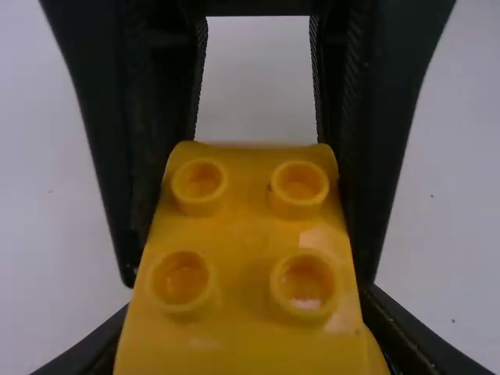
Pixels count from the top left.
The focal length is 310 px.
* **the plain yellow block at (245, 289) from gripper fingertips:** 4.9 centimetres
